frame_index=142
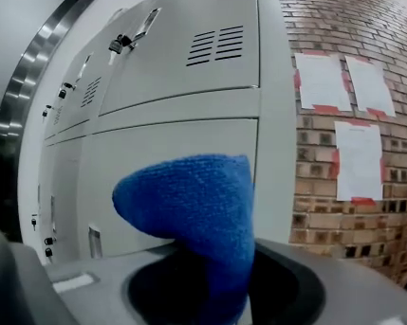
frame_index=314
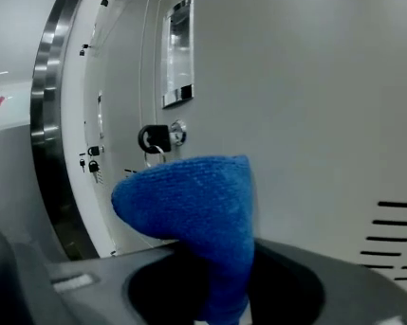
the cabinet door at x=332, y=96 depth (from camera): 0.051m
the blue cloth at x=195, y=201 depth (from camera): 0.060m
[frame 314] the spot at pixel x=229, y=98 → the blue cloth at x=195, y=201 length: 0.070m
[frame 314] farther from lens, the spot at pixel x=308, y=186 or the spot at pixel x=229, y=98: The spot at pixel x=229, y=98
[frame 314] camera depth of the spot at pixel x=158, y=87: 0.138m
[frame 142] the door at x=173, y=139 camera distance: 0.147m
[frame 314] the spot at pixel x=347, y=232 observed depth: 0.053m
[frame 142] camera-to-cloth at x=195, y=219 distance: 0.064m
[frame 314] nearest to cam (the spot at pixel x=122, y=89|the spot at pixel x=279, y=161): The spot at pixel x=279, y=161
